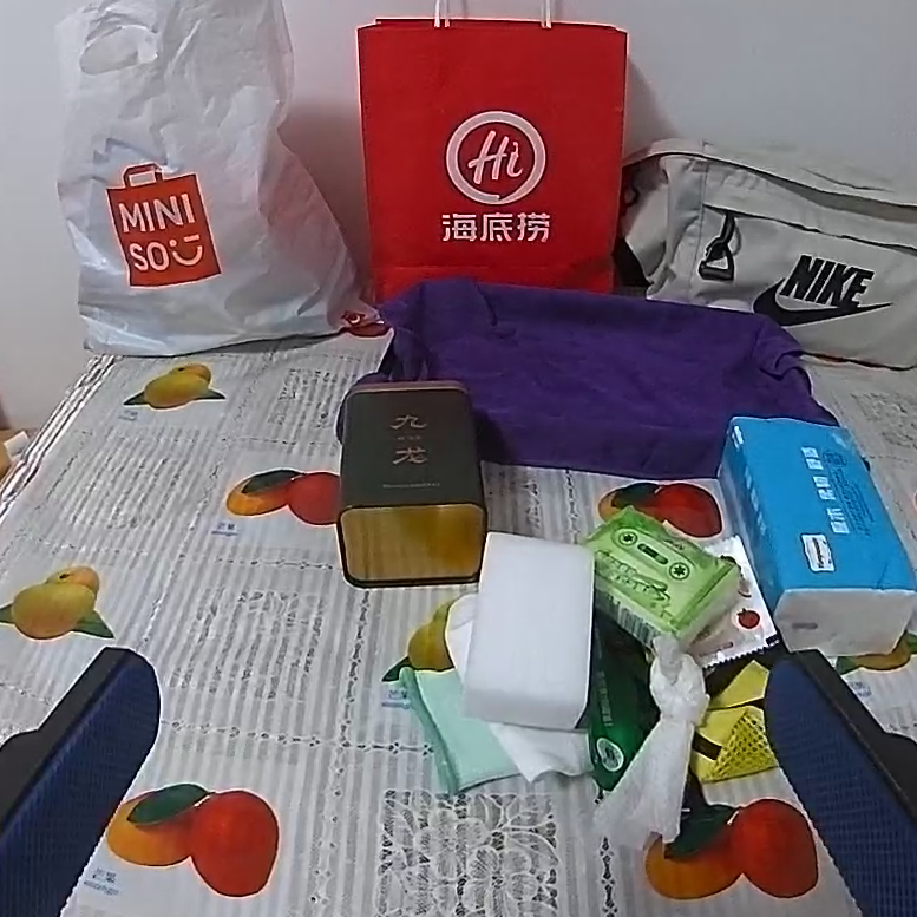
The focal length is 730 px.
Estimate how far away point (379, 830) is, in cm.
29.0
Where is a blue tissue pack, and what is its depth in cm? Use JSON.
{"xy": [832, 568], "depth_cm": 34.4}
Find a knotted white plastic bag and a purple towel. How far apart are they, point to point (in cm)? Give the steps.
Knotted white plastic bag: at (203, 233), depth ≈ 52.9 cm
Purple towel: at (577, 381), depth ≈ 58.3 cm
Difference across the image ≈ 31.9 cm
Depth difference = 58.3 - 52.9 = 5.4 cm
Total distance = √(difference across the image² + depth difference²) = √(31.9² + 5.4²) = 32.4 cm
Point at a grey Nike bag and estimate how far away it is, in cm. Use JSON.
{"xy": [852, 259], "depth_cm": 59.1}
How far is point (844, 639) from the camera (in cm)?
35.6
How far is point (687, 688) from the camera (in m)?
0.300
